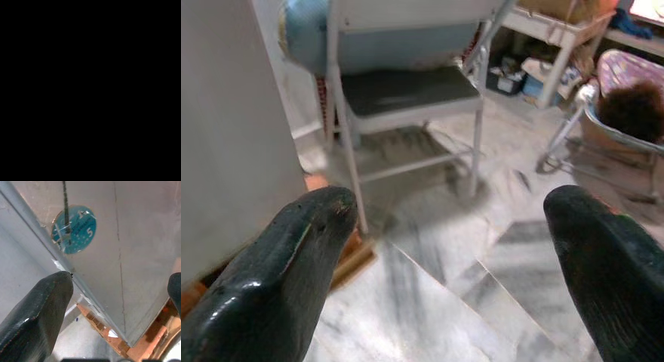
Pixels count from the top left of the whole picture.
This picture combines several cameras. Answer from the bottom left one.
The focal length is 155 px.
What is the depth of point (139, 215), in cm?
32.2
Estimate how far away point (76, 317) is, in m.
0.980
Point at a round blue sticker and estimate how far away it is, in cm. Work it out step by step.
Location: (74, 228)
Opposite edges: (57, 245), (91, 211)
Size in pixels = √((91 - 57)² + (245 - 211)²) = 48 px
Actual size ≈ 7.2 cm
Distance = focal length × actual size / size in pixels = 155 × 7.2 / 48 = 23.2 cm
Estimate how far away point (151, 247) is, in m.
0.404
